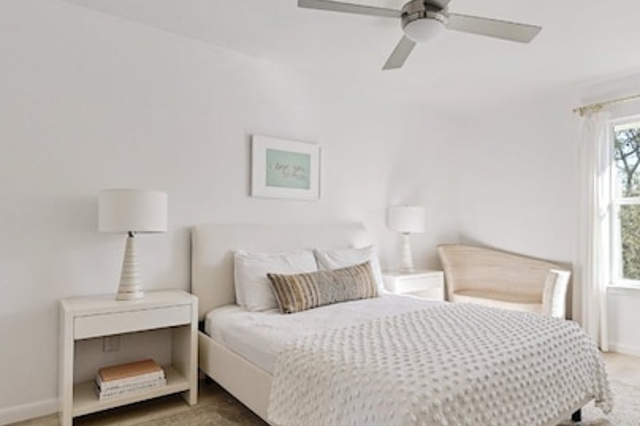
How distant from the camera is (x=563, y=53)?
2975 millimetres

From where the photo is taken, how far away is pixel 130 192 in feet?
8.10

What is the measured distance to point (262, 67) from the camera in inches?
135

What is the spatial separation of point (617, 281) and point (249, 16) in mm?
3733

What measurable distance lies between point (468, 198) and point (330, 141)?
1.93m

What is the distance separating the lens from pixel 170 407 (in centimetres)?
258

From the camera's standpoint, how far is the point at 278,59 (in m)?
3.41

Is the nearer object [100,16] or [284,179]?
[100,16]

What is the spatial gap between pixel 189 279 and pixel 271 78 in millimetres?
1738

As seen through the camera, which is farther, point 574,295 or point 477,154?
point 477,154

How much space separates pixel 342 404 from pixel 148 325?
57.3 inches

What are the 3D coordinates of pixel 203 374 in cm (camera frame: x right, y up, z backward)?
(-79, -113, -288)

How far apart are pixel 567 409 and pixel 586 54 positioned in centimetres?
262

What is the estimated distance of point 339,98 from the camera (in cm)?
386

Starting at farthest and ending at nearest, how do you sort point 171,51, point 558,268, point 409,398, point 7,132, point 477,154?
point 477,154
point 558,268
point 171,51
point 7,132
point 409,398

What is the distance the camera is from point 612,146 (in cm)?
342

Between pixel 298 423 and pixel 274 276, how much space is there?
3.92ft

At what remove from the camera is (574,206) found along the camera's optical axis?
3607 mm

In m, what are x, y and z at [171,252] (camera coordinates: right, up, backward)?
(-1.02, -0.29, -3.01)

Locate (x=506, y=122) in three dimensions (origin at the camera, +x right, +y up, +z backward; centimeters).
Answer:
(205, 98, -427)

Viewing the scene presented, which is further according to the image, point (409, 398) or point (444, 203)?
point (444, 203)

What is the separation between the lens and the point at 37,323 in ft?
8.48

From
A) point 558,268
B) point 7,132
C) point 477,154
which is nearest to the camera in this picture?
point 7,132
